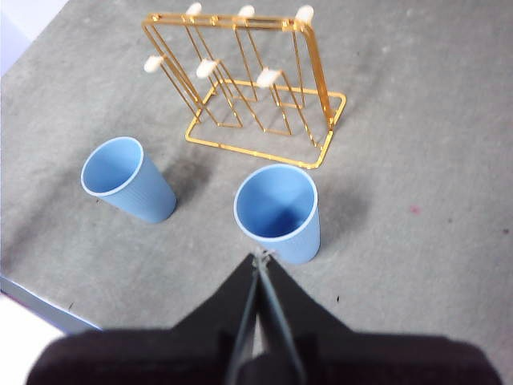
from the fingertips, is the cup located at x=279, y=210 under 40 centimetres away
Yes
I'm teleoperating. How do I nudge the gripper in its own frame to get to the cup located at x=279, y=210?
Right: 2.0 centimetres, down: 9.8 centimetres and forward: 26.3 centimetres
